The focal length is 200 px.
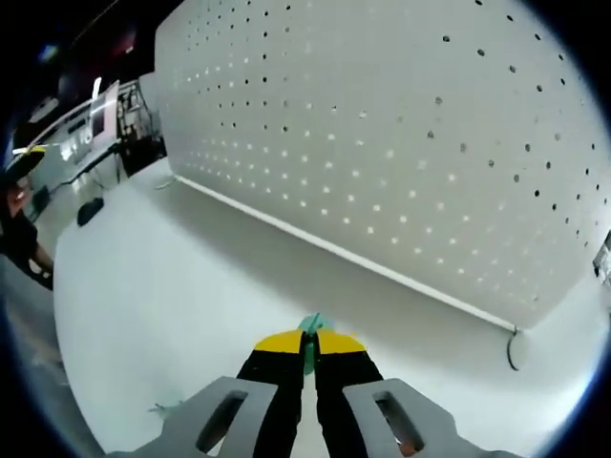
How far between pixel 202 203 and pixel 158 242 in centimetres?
10.2

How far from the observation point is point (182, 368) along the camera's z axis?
122 millimetres

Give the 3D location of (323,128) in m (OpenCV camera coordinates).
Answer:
(0.012, -0.092, 0.155)

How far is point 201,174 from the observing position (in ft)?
0.990

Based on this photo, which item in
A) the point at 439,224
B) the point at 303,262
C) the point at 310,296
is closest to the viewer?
the point at 439,224

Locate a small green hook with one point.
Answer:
(310, 328)

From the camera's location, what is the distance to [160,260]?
0.207m

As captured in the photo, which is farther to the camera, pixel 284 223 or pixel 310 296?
pixel 284 223

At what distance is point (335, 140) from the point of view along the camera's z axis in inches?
6.15

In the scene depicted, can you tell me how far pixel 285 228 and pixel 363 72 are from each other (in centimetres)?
19.6

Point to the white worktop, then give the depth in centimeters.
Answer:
(171,286), 18.3 centimeters

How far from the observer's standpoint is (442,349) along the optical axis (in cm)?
14.2

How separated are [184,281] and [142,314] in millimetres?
67

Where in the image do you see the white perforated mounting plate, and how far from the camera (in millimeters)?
(401, 143), 128 millimeters

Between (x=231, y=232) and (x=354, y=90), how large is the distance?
0.711 ft

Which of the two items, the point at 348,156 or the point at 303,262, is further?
the point at 303,262

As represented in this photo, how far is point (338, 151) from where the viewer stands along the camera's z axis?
16.1 cm

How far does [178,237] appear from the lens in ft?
0.791

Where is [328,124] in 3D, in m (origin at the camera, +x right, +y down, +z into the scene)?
(0.017, -0.093, 0.150)

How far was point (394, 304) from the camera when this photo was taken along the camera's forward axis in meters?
0.184
